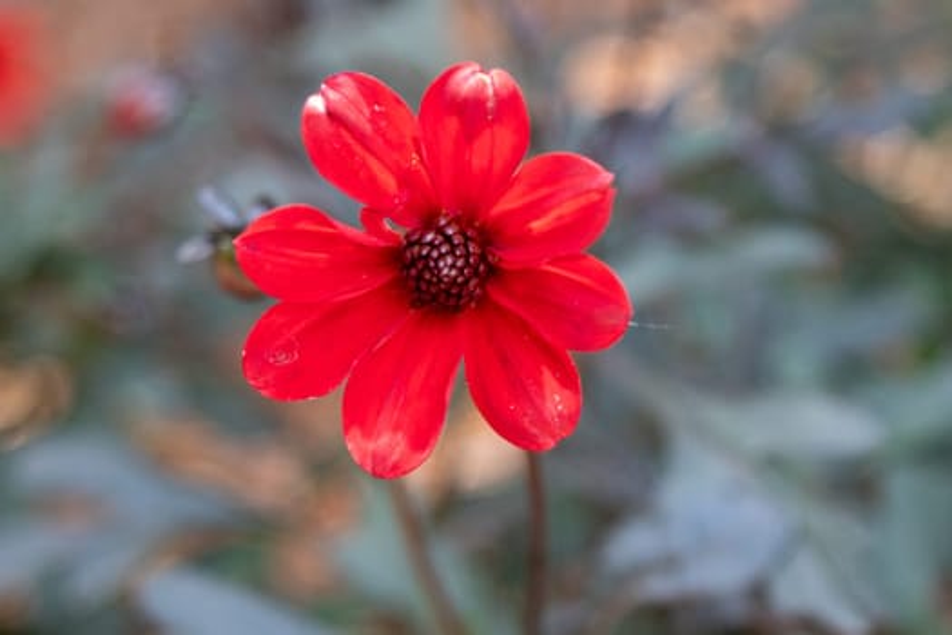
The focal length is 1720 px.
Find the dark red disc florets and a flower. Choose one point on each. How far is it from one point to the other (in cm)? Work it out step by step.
Dark red disc florets: at (445, 265), depth ≈ 31.2 cm
Flower: at (436, 269), depth ≈ 31.3 cm
Gap across the image ≈ 0.2 cm
Depth gap = 31.3 - 31.2 = 0.1 cm
Total distance = √(gap across the image² + depth gap²) = √(0.2² + 0.1²) = 0.2 cm
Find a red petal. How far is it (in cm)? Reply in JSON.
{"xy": [401, 396], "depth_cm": 30.9}
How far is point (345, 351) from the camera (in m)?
0.312
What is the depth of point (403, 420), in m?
0.308
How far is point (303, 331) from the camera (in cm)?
30.8
